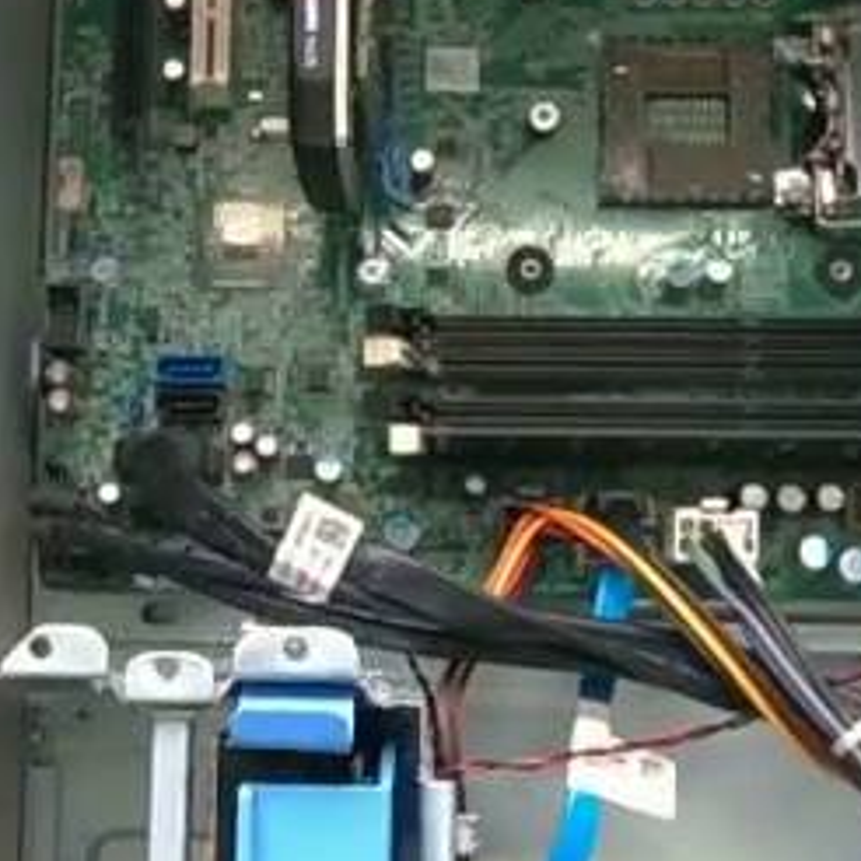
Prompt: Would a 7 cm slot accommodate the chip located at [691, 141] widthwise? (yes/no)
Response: Yes

